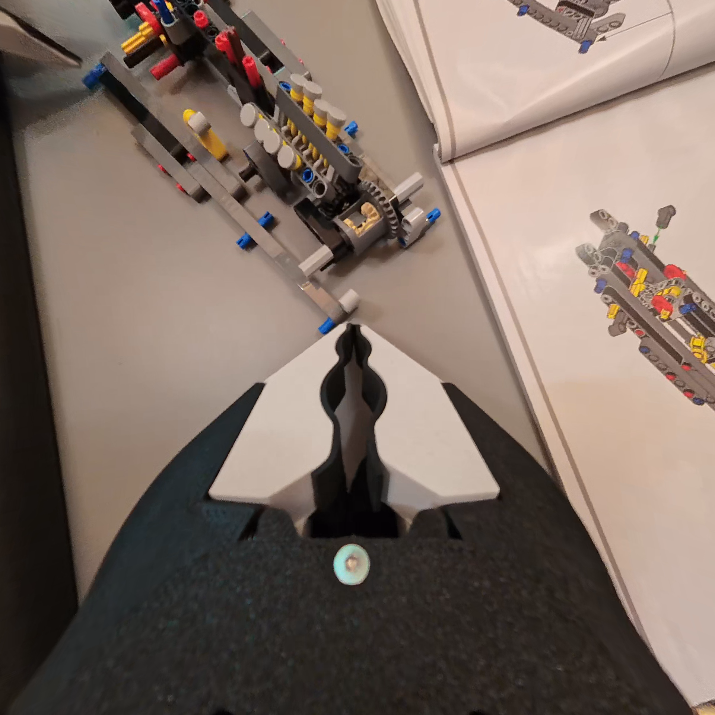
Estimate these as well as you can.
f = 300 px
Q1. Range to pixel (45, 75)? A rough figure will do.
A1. 18 cm.

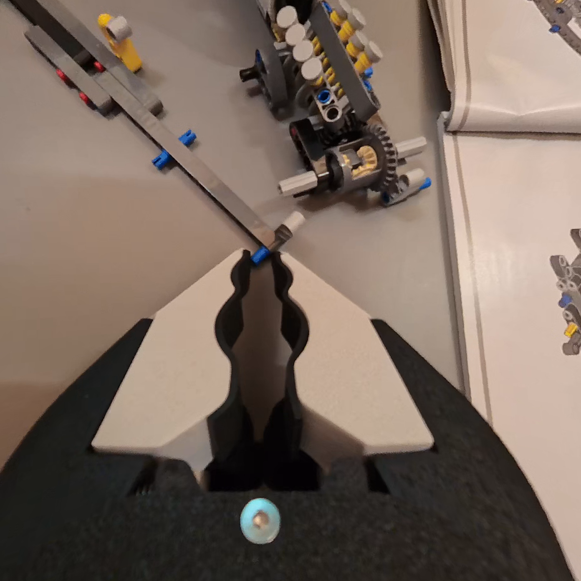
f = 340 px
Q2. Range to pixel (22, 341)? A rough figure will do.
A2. 13 cm.

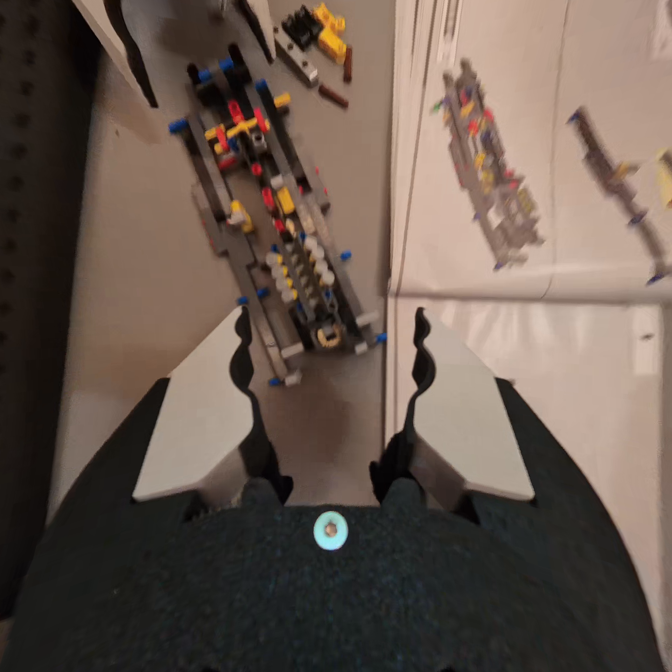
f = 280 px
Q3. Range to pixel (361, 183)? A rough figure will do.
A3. 21 cm.

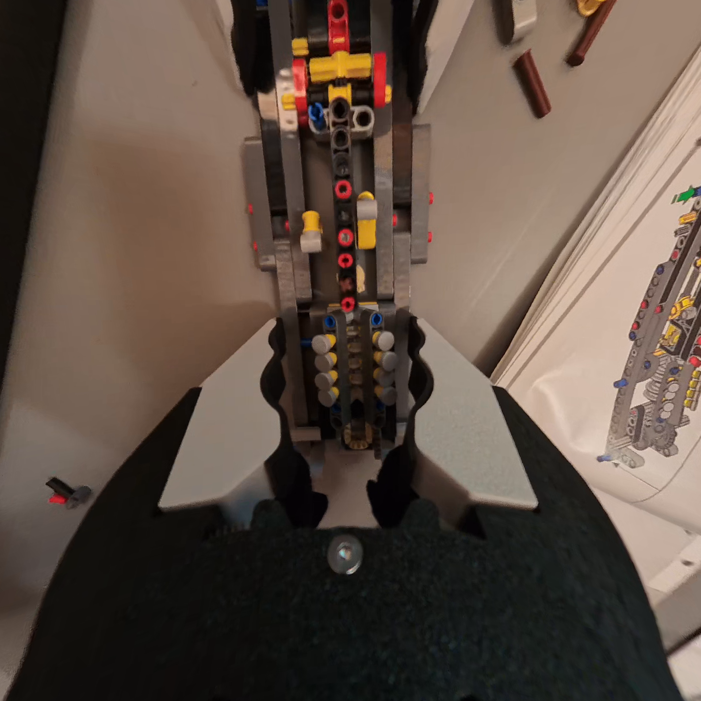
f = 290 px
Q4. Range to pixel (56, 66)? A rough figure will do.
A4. 12 cm.

